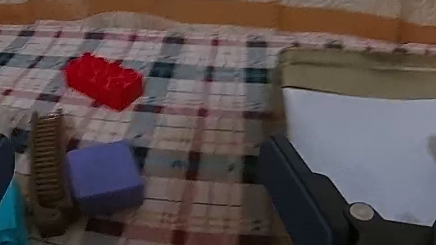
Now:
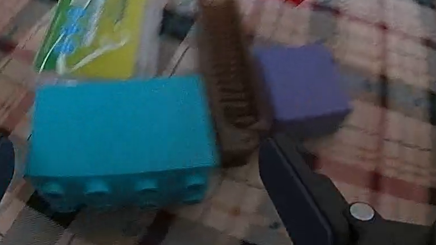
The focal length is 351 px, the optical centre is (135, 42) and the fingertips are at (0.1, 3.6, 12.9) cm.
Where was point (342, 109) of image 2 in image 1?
[136, 185]
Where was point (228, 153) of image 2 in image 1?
[42, 226]
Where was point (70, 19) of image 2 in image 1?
out of view
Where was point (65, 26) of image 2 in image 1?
out of view
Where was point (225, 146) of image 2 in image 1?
[38, 222]
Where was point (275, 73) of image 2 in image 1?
[76, 164]
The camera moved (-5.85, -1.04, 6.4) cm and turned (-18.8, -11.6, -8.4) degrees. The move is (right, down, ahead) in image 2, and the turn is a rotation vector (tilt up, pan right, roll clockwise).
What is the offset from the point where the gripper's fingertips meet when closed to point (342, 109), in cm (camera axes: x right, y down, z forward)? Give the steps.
Same point in image 1: (136, 185)
Lens distortion: too large to triangulate
Estimated depth: about 12.7 cm
Right of the camera: about 8.7 cm
Down from the camera: about 2.9 cm
Offset = (right, down, depth) - fingertips = (8.7, 2.9, 12.7) - (0.1, 3.6, 12.9) = (8.6, -0.7, -0.2) cm
Between the fingers? no
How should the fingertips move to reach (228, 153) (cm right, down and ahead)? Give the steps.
Same point in image 1: (42, 226)
Lens distortion: too large to triangulate
Estimated depth: about 12.8 cm
Right of the camera: about 3.6 cm
Down from the camera: about 4.3 cm
Offset = (right, down, depth) - fingertips = (3.6, 4.3, 12.8) - (0.1, 3.6, 12.9) = (3.5, 0.7, -0.1) cm
Between the fingers? maybe
